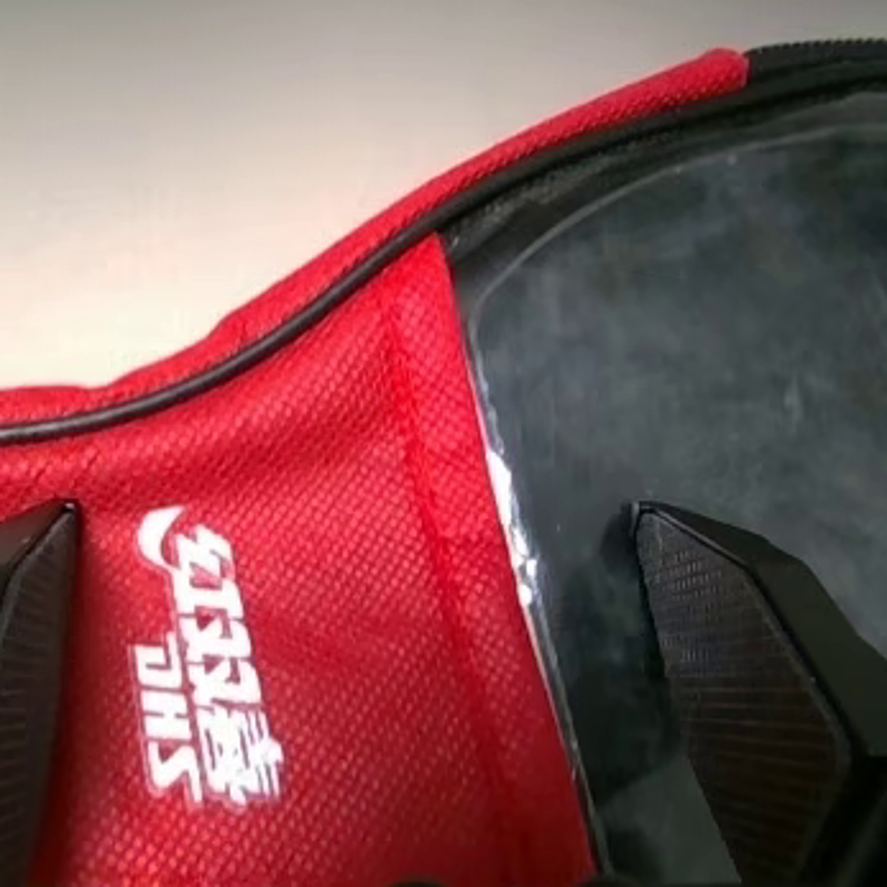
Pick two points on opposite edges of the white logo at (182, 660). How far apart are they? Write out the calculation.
Physical size ≈ 1.3 cm
Endpoints: (133, 667), (252, 652)
Size in pixels = √((252 − 133)² + (667 − 652)²) = 120 px
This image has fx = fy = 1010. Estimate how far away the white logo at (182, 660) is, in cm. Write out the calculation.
Distance from the camera = focal length × physical size ÷ size in pixels = 1010 × 1.3 ÷ 120 = 10.9 cm
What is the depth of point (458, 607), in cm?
11.8
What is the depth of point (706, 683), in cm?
10.5
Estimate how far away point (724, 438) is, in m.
0.124
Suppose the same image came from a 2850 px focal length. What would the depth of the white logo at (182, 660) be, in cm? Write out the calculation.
Distance from the camera = focal length × physical size ÷ size in pixels = 2850 × 1.3 ÷ 120 = 30.9 cm
